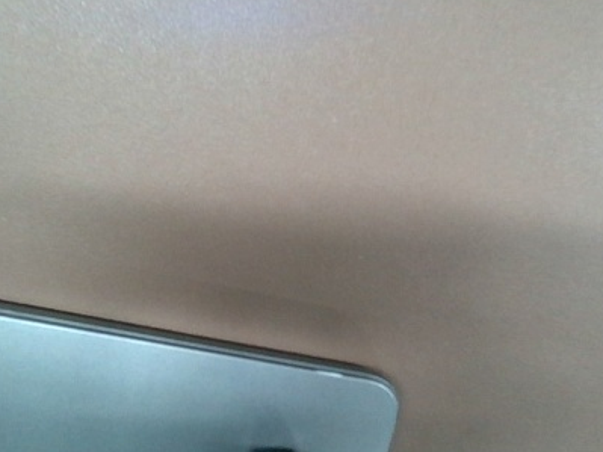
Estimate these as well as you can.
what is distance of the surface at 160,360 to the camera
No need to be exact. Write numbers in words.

Fifteen centimetres.

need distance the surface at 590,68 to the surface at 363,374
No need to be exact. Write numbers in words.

Ten centimetres.

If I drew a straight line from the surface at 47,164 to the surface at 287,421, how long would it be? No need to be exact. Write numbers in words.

Nine centimetres.

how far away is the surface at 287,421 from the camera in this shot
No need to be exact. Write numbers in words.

Sixteen centimetres.

